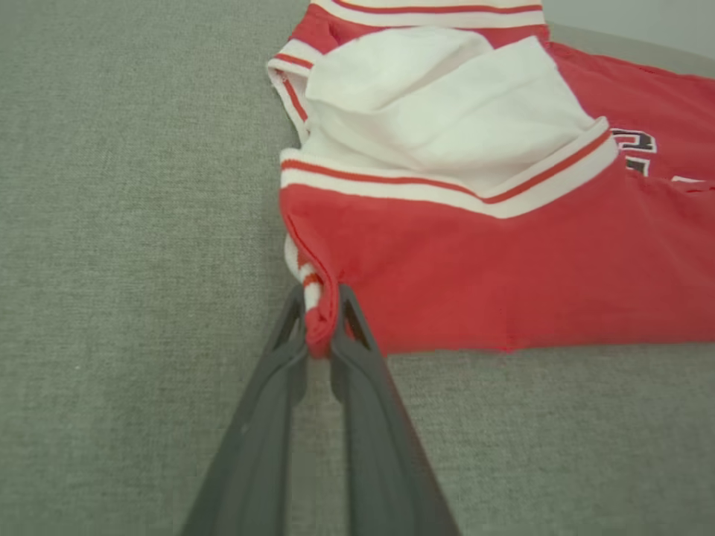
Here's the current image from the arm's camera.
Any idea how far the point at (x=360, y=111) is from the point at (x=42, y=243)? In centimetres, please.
12.5 centimeters
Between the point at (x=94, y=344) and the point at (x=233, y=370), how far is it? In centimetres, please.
4.5 centimeters
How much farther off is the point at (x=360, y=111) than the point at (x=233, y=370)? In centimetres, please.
2.0 centimeters
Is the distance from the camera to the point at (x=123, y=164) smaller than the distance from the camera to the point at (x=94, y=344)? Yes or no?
No
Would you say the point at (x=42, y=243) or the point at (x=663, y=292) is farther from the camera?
The point at (x=663, y=292)
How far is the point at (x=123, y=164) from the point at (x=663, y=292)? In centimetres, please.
22.6 centimeters
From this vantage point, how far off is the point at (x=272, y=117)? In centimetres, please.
16.6 centimeters
